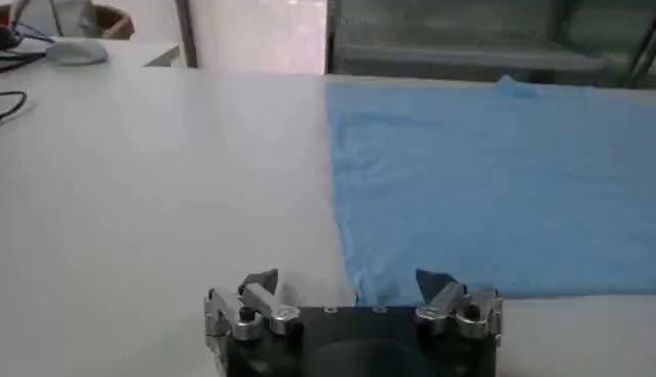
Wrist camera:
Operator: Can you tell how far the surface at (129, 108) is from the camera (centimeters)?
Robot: Around 47.8 cm
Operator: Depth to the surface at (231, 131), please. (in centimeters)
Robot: Around 43.0 cm
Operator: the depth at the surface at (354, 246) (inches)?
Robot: Around 10.5 in
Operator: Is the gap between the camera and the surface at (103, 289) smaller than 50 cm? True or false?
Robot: True
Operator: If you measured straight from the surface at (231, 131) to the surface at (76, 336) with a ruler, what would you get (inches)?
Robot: Around 11.1 in
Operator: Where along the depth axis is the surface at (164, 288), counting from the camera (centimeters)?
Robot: Around 22.9 cm
